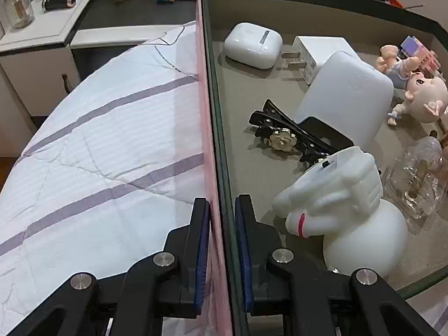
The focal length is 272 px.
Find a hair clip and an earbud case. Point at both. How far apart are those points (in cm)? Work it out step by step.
Hair clip: at (287, 139), depth ~ 15.6 cm
Earbud case: at (252, 44), depth ~ 19.6 cm
Gap in the image plane ~ 7.2 cm
Depth gap = 19.6 - 15.6 = 4.0 cm
Straight-line distance = sqrt(gap in the image plane**2 + depth gap**2) = sqrt(7.2**2 + 4.0**2) = 8.2 cm
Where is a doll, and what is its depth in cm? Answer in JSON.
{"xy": [423, 99], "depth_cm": 15.9}
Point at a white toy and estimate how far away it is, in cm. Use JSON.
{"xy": [349, 211], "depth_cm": 10.5}
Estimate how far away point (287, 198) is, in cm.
12.2
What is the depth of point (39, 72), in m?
0.731
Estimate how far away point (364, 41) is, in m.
0.240
